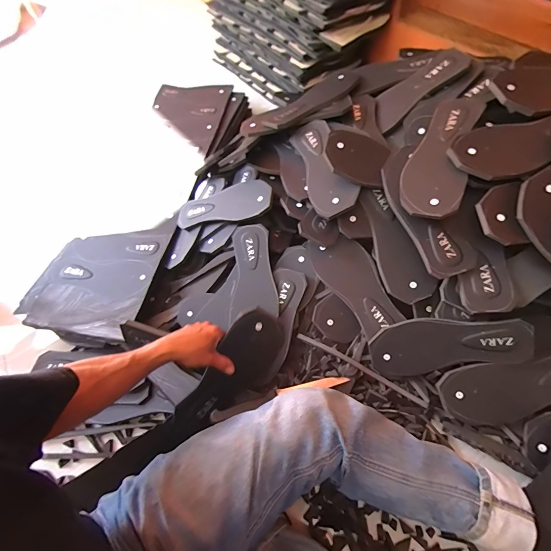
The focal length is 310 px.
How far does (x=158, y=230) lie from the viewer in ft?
2.472

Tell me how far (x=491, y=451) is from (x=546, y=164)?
1.549ft

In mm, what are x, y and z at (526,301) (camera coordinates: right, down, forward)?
(395, 41, 495)

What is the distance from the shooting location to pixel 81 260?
0.762 metres

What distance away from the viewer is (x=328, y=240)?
0.604 meters

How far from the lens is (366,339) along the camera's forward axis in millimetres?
604

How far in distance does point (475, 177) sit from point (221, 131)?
27.35 inches

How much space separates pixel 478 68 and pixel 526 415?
63.6cm

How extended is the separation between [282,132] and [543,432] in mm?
740

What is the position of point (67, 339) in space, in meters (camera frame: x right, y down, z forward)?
(-0.451, 0.139, 0.683)

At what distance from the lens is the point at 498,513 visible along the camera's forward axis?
0.438m

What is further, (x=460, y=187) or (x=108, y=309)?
(x=108, y=309)

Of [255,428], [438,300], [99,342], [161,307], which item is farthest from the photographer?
[161,307]

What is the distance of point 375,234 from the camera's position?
0.595 meters

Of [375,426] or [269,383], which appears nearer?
[375,426]

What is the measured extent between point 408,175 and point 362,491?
1.635 feet

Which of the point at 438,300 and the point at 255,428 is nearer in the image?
the point at 255,428

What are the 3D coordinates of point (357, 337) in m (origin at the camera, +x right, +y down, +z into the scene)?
(0.159, 0.120, 0.611)

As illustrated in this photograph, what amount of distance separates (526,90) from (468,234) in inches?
10.52

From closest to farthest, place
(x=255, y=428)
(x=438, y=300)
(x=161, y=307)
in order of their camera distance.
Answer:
(x=255, y=428) < (x=438, y=300) < (x=161, y=307)

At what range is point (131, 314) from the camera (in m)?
0.652

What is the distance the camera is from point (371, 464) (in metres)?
0.429

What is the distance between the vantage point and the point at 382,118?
67.7 centimetres
